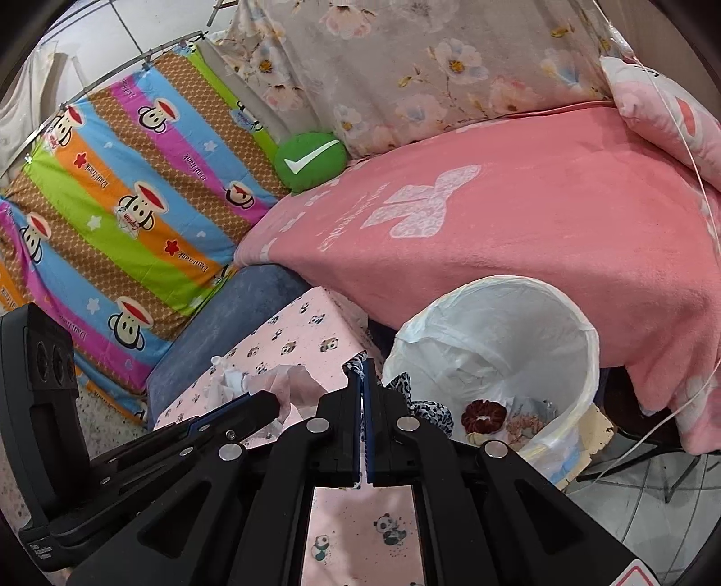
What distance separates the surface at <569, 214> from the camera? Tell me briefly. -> Approximately 0.296 m.
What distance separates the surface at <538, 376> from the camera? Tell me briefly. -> Approximately 0.372 m.
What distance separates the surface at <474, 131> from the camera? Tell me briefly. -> Approximately 0.703 m.
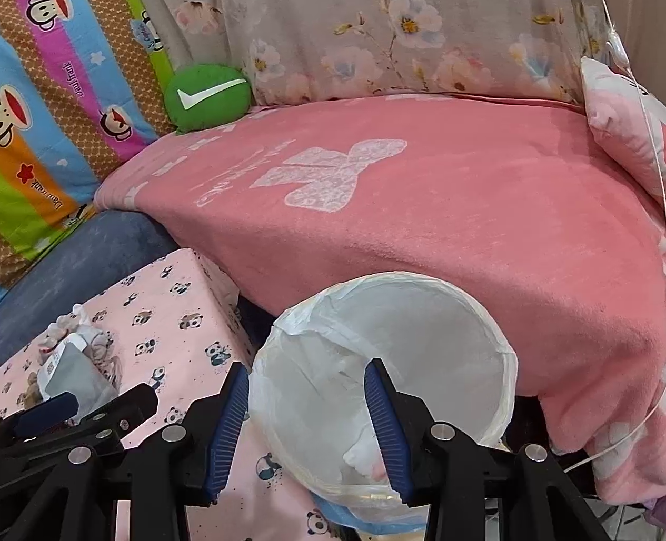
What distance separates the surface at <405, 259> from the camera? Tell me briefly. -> Approximately 0.368 m.
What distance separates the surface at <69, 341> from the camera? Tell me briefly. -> Approximately 0.315 m.
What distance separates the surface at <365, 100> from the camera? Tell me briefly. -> Approximately 0.892 m.
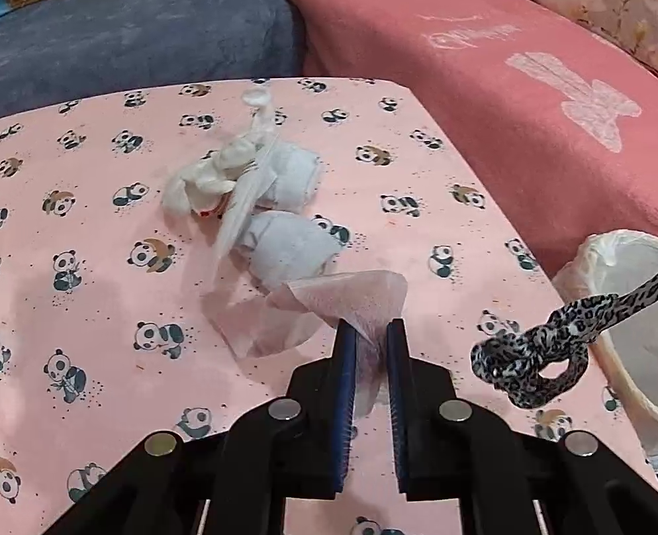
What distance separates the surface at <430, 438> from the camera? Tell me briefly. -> Approximately 0.072 m.
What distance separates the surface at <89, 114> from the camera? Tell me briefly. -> Approximately 0.361 m.
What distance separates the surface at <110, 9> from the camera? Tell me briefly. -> Approximately 0.552 m.
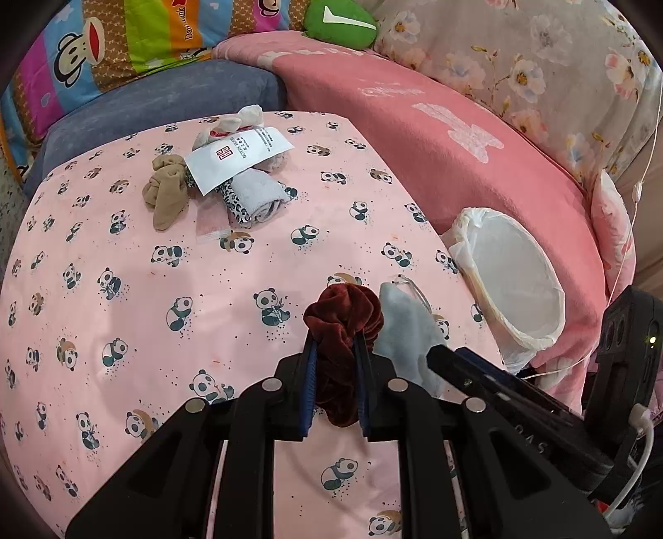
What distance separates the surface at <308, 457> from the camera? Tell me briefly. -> Approximately 0.155 m.
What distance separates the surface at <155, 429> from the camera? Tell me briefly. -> Approximately 0.131 m.
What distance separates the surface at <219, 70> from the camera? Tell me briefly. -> Approximately 0.536 m.
